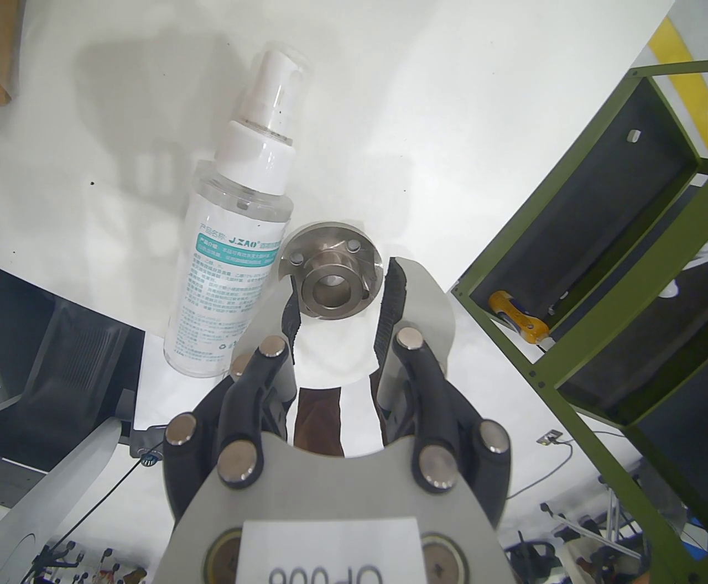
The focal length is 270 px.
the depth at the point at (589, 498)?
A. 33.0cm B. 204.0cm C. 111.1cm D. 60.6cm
B.

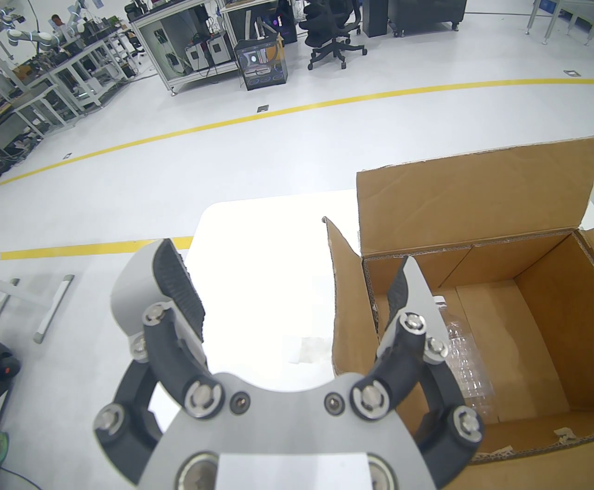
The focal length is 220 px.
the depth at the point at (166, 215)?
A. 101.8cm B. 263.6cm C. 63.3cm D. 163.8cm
D.

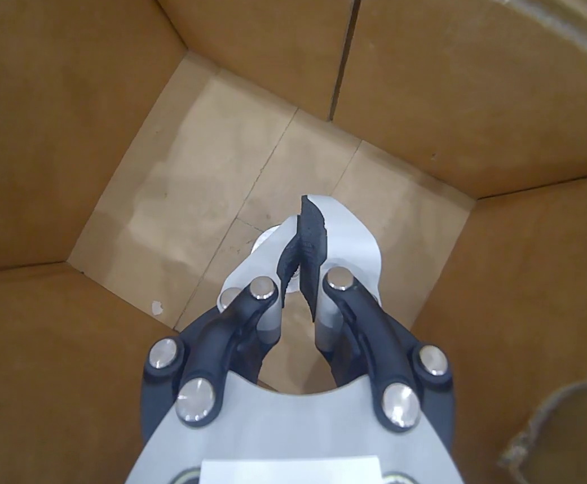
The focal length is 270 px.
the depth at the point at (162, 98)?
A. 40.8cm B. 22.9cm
B.

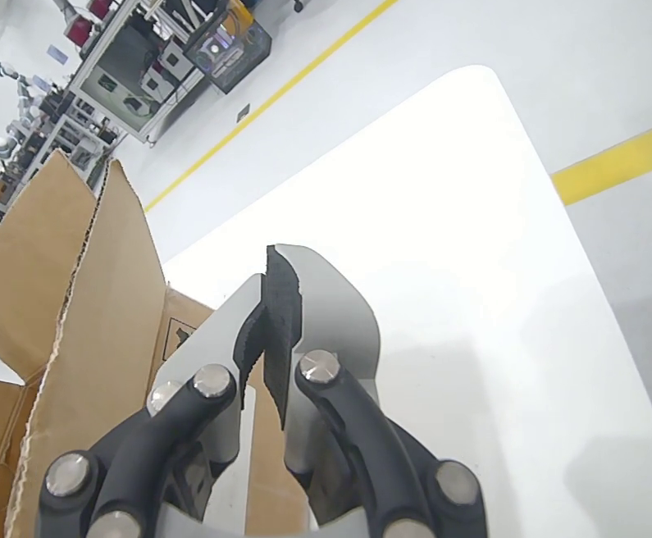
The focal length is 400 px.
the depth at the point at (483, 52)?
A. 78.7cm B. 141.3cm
B.

